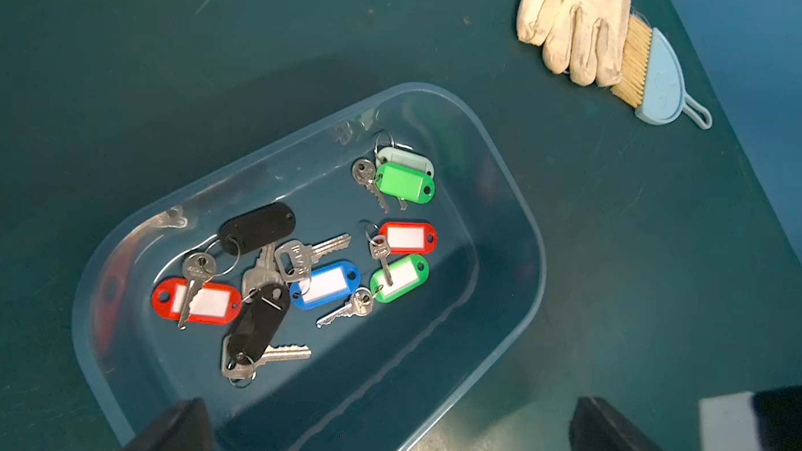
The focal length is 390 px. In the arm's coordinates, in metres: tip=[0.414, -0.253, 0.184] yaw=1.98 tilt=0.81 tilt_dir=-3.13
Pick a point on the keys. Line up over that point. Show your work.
Keys: at (324, 284)
Spot straight below the gripper: (292, 328)
Offset right in the picture ≈ 0.019 m
Offset up in the picture ≈ 0.026 m
Picture right, in the arm's axes = (cos(yaw), sin(yaw)) = (cos(1.98), sin(1.98)) = (-0.398, 0.917)
Picture up, in the arm's axes = (-sin(yaw), cos(yaw)) = (-0.917, -0.398)
Move = offset right × picture right + offset up × picture up = 0.019 × (-0.398, 0.917) + 0.026 × (-0.917, -0.398) = (-0.031, 0.007) m
New position = tip + move = (0.414, -0.253) + (-0.031, 0.007) = (0.383, -0.246) m
Distance to move = √((-0.031)² + 0.007²) = 0.032 m
Lined up already (within 0.02 m)? 0.032 ≥ 0.02, so no
